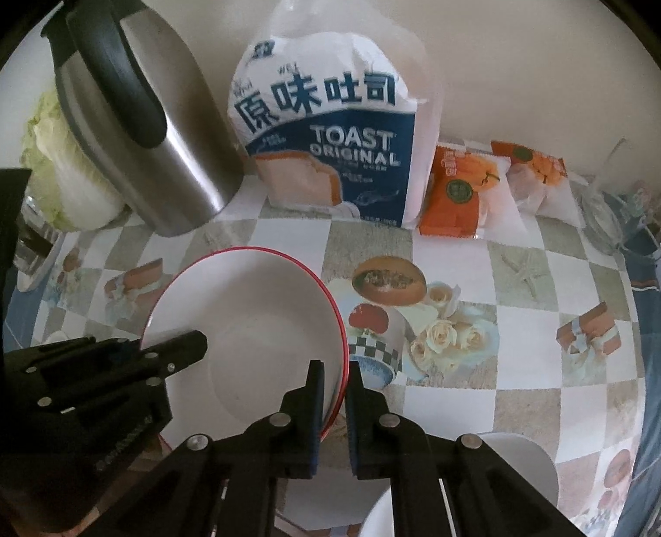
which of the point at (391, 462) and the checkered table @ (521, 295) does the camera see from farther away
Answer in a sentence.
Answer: Of the point at (391, 462) and the checkered table @ (521, 295), the more remote from the camera is the checkered table @ (521, 295).
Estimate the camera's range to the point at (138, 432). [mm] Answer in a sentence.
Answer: Looking through the camera, the point at (138, 432) is about 61 mm away.
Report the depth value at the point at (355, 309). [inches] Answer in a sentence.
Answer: From the viewpoint of this photo, the point at (355, 309) is 7.1 in away.
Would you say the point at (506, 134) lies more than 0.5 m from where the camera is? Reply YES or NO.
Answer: NO.
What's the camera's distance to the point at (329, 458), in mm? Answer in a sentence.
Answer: The distance between the lens and the point at (329, 458) is 136 mm.
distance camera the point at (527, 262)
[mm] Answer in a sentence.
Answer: Relative to the camera, the point at (527, 262) sits at a depth of 183 mm.
